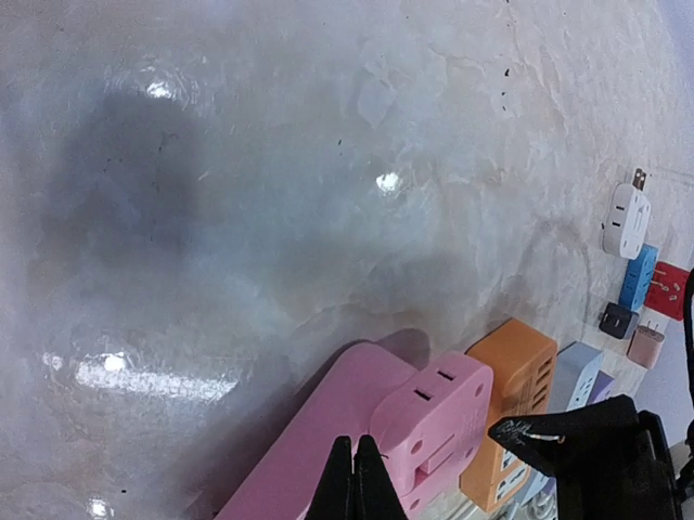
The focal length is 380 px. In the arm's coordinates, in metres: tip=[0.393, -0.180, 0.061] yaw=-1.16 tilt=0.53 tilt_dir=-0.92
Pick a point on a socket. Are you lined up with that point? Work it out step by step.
Socket: pixel (518, 352)
Going straight down, the gripper lands at: (279, 357)
Gap right in the image: about 0.117 m
Gap up in the image: about -0.028 m
Image right, in the arm's axes = (cos(yaw), sin(yaw)) = (cos(-1.16), sin(-1.16)) = (0.399, -0.917)
Image up, in the arm's axes = (-sin(yaw), cos(yaw)) = (0.917, 0.399)
Move = gap right * image right + gap up * image up = 0.117 * (0.399, -0.917) + (-0.028) * (0.917, 0.399) = (0.021, -0.118) m
Goal = tip + move = (0.393, -0.180) + (0.021, -0.118) = (0.414, -0.298) m
Length of the move = sqrt(0.021^2 + (-0.118)^2) = 0.120 m
Lined up (within 0.02 m)? 0.120 >= 0.02, so no
